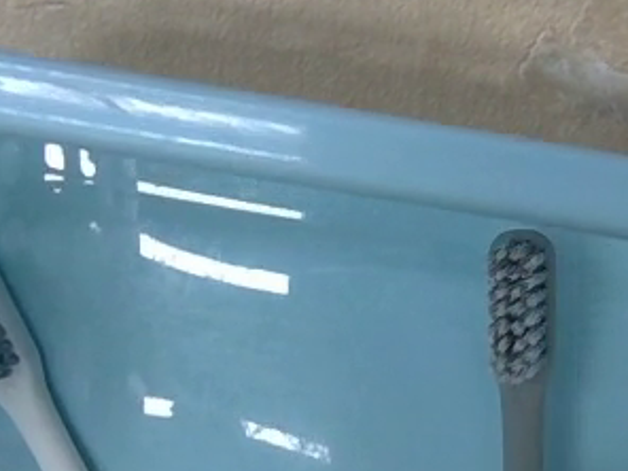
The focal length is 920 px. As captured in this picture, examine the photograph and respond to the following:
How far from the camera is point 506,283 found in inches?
5.27

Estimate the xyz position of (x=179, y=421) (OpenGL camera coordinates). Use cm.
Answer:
(-2.2, -3.1, -16.3)

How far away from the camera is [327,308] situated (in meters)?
0.153

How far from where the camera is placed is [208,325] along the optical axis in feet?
0.520

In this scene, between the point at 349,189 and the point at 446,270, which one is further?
the point at 446,270

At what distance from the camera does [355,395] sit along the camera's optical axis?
0.155 metres

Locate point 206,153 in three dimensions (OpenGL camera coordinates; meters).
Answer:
(-0.007, 0.006, -0.069)

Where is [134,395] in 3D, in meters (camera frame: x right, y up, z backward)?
(-0.029, -0.027, -0.164)

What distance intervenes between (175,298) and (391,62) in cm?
5.2

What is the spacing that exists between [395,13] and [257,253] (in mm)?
44

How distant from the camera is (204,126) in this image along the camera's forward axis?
0.068m

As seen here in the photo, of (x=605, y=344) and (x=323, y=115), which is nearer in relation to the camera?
(x=323, y=115)

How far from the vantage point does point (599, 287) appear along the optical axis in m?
0.142

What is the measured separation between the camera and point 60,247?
0.531ft

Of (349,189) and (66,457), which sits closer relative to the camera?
(349,189)

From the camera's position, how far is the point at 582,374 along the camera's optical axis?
14.5cm

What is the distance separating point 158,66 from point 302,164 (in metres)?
0.095

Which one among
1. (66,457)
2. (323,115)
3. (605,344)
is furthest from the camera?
(66,457)

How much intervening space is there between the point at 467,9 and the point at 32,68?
0.088 metres

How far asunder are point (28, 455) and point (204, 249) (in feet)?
0.160

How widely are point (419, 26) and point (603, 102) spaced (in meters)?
0.031

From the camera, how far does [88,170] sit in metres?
0.159

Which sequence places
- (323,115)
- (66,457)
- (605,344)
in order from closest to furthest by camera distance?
(323,115) → (605,344) → (66,457)
